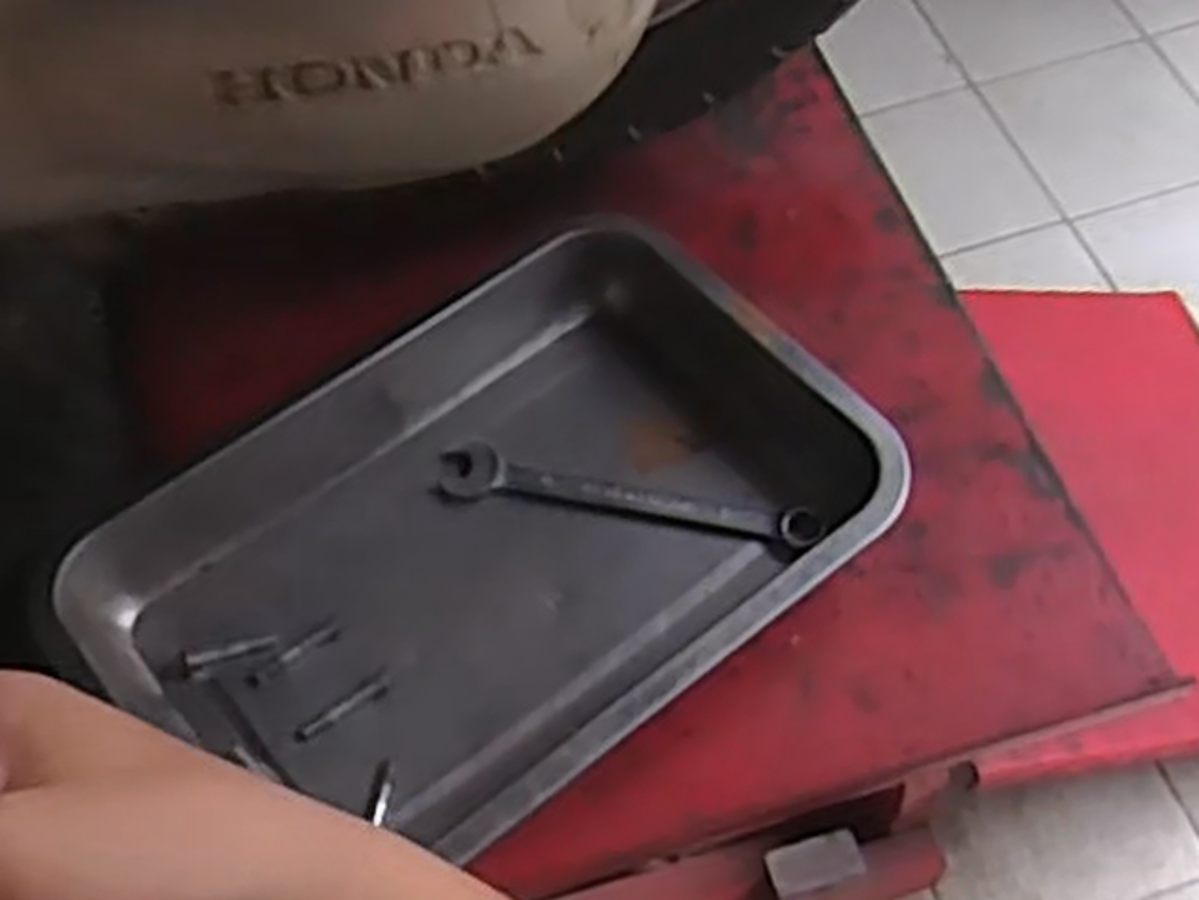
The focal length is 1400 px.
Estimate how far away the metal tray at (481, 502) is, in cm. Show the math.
Edge pixels: (213, 753), (764, 316)
Real size: about 28.7 cm
Size in the image = sqrt((764 - 213)^2 + (753 - 316)^2) = 703 px
Depth = focal length * real size / size in the image = 1400 * 28.7 / 703 = 57.2 cm
